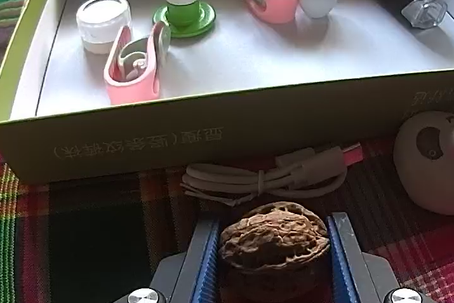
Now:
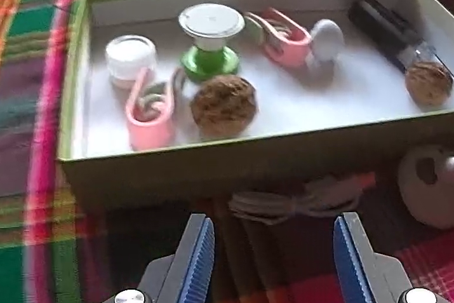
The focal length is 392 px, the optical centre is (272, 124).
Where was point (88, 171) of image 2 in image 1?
[13, 136]
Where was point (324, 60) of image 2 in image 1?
[316, 16]
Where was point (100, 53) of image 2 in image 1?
[71, 16]
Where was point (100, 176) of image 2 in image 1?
[31, 147]
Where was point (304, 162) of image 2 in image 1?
[273, 131]
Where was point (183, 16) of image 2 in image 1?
out of view
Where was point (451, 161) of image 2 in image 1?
out of view
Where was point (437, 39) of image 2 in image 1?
out of view
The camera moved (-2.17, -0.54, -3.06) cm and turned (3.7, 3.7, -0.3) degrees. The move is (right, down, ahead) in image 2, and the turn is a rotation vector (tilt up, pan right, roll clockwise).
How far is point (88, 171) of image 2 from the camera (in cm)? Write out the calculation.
Match in image 1: (13, 136)
Lens distortion: too large to triangulate
Depth ≈ 13.1 cm
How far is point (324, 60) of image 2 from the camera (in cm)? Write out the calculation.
Match in image 1: (316, 16)
Lens distortion: small
With the camera's turn undone = (316, 16) rotated by (-3.7, -3.7, 0.3) degrees = (291, 43)
Shift in x = 291 - 324 = -33 px
Pixels from centre = 291 - 272 = 19 px
Depth = (focal length × move right - pixels from centre × move ahead) / shift = (392 × (-2.17) - 19 × (-3.06)) / (-33) = (-850.64 - (-58.14)) / (-33) = -792.5 / (-33) = 24.0 cm
